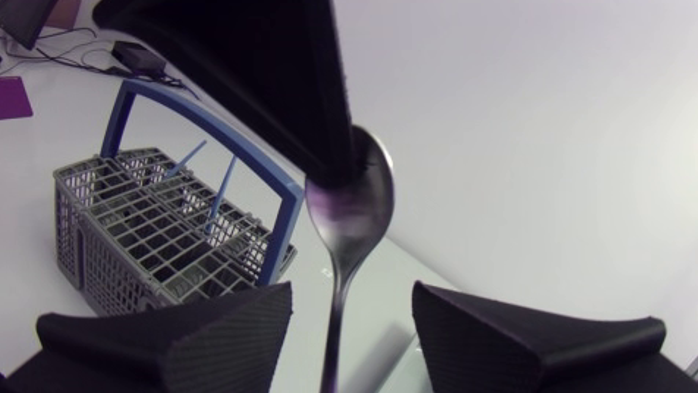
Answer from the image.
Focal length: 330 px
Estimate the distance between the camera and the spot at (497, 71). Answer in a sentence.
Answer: Seen from the camera, the spot at (497, 71) lies at a depth of 615 millimeters.
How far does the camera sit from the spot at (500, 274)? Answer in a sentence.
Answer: In this image, the depth of the spot at (500, 274) is roughly 691 millimeters.
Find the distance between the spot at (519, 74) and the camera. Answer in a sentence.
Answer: The z-distance from the camera to the spot at (519, 74) is 597 millimeters.
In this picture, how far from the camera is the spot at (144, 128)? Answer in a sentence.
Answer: The depth of the spot at (144, 128) is 616 millimeters.
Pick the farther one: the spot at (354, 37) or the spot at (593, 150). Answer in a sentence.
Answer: Of the spot at (354, 37) and the spot at (593, 150), the one with the larger depth is the spot at (354, 37).
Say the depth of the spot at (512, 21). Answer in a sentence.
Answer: The depth of the spot at (512, 21) is 576 millimeters.
